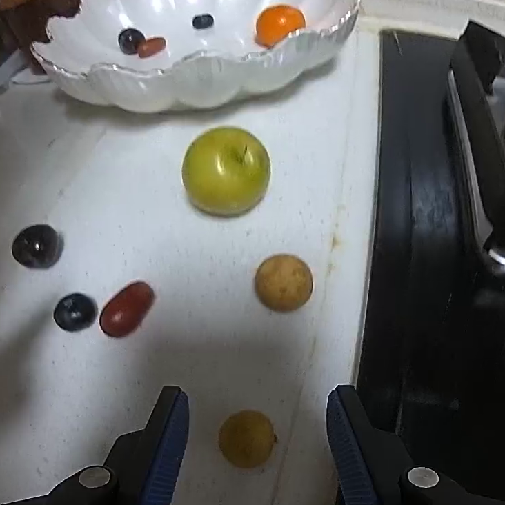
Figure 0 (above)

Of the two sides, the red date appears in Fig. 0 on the left.
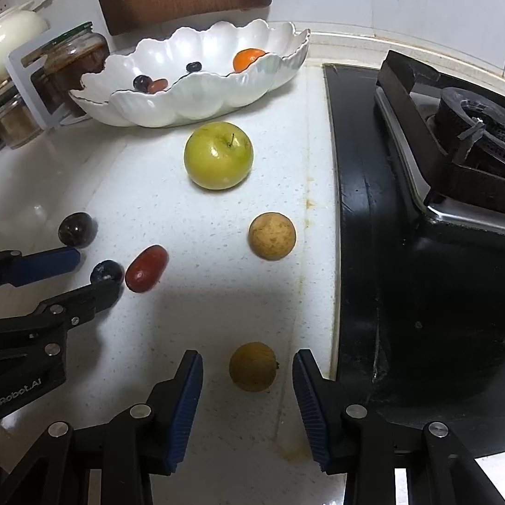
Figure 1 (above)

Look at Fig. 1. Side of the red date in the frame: left.
